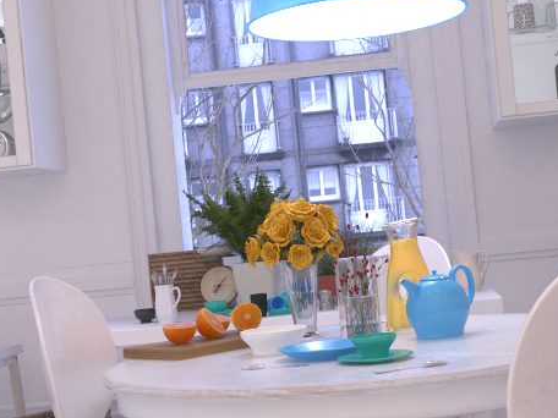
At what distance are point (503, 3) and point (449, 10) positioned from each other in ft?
4.19

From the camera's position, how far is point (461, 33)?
4.45 metres

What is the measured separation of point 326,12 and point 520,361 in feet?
5.99

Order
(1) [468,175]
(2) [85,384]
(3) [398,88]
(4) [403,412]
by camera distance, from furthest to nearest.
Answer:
(3) [398,88], (1) [468,175], (2) [85,384], (4) [403,412]

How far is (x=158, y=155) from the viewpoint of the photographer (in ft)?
15.2

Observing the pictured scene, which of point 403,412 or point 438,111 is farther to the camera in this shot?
point 438,111

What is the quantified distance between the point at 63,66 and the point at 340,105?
3476 millimetres

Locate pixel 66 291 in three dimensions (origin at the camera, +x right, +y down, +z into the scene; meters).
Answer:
(-0.48, 0.19, 2.46)

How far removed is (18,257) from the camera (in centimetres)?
469

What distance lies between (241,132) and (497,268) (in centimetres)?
381

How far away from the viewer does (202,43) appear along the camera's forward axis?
4.74m

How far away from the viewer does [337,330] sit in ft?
9.02

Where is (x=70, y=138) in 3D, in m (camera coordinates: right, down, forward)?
(-0.89, -0.30, 4.66)

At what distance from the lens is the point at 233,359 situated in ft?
7.59

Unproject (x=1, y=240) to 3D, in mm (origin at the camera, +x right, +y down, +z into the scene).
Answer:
(-1186, 134, 4699)

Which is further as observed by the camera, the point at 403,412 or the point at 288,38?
the point at 288,38

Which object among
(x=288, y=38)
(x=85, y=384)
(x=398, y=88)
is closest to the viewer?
(x=85, y=384)

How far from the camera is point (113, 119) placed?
183 inches

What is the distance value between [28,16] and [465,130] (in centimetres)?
182

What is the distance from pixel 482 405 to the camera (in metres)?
1.84

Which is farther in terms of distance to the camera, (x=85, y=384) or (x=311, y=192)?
(x=311, y=192)

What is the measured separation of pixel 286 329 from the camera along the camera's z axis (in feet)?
8.00

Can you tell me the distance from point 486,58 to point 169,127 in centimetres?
136
